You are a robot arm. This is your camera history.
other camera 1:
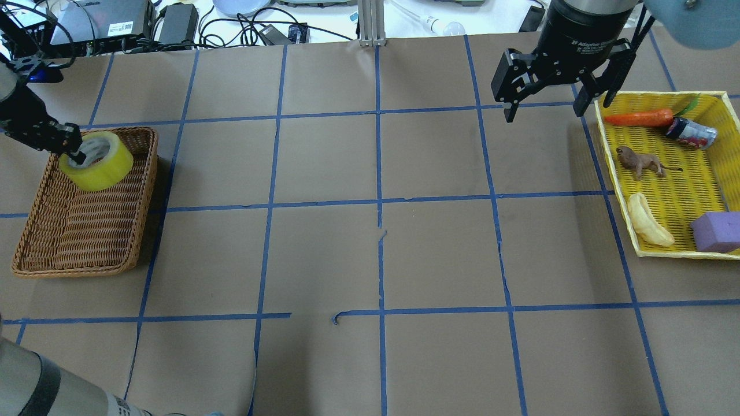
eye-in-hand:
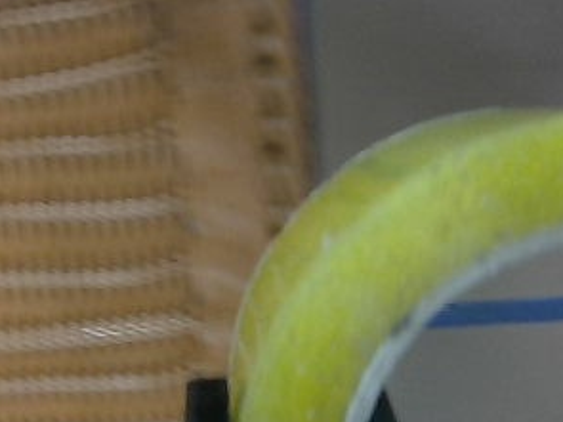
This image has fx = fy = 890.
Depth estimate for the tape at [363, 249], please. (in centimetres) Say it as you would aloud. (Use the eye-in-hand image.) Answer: twelve centimetres
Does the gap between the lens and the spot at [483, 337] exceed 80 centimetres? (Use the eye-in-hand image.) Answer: no
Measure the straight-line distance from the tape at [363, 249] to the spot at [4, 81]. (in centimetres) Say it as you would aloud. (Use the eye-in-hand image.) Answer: twenty centimetres
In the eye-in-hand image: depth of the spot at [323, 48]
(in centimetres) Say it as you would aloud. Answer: thirty centimetres
